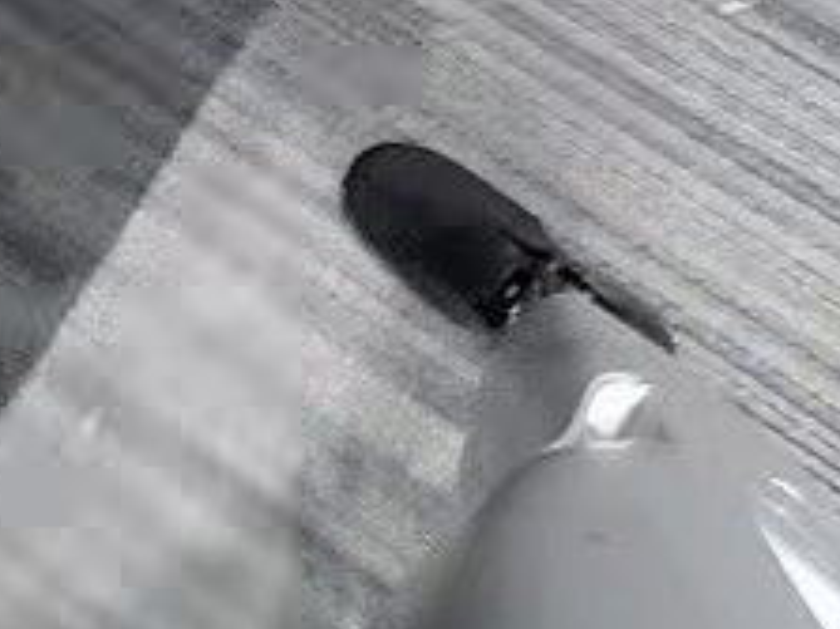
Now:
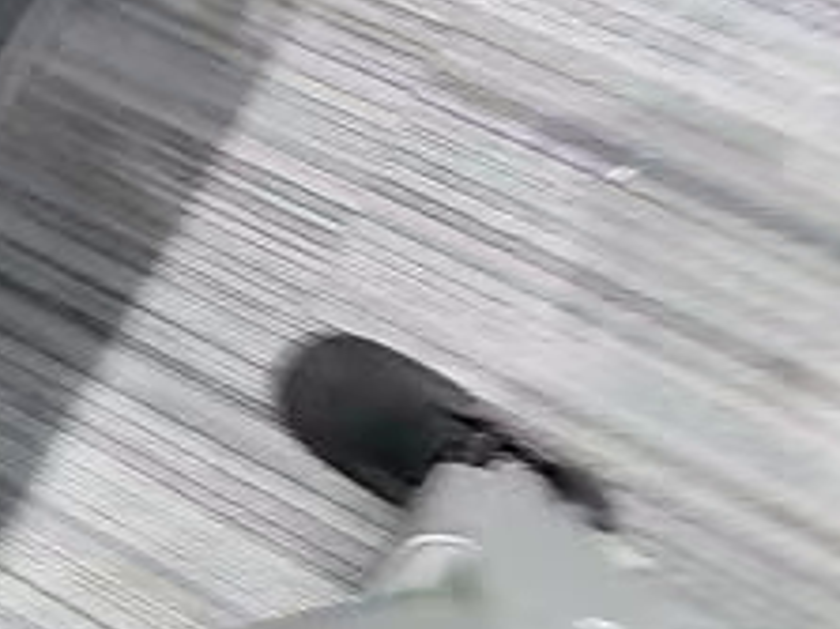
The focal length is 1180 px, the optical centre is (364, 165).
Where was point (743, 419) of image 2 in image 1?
[824, 280]
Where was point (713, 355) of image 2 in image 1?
[803, 211]
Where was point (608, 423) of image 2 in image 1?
[680, 267]
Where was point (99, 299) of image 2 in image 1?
[179, 81]
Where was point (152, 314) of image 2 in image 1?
[228, 103]
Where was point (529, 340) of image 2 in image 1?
[608, 173]
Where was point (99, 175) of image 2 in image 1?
out of view
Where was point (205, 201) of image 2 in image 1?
out of view
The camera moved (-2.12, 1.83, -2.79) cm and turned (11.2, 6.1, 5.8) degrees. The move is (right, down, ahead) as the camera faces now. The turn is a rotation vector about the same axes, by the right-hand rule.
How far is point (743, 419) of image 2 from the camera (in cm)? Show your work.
Match in image 1: (824, 280)
Lens distortion: small
Corrected for the turn = (824, 280) rotated by (-11.2, -6.1, -5.8) degrees = (718, 470)
Parallax in y = 470 − 419 = 51 px
Pixels from centre = 470 − 165 = 305 px
Depth = (focal length × move down − pixels from centre × move ahead) ÷ parallax = (1180 × 1.83 − 305 × (-2.79)) ÷ 51 = (2159.4 − (-850.95)) ÷ 51 = 3010.35 ÷ 51 = 59.0 cm
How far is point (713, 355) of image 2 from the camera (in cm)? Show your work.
Match in image 1: (803, 211)
Lens distortion: small
Corrected for the turn = (803, 211) rotated by (-11.2, -6.1, -5.8) degrees = (687, 403)
Parallax in y = 403 − 355 = 48 px
Pixels from centre = 403 − 165 = 238 px
Depth = (focal length × move down − pixels from centre × move ahead) ÷ parallax = (1180 × 1.83 − 238 × (-2.79)) ÷ 48 = (2159.4 − (-664.02)) ÷ 48 = 2823.42 ÷ 48 = 58.8 cm
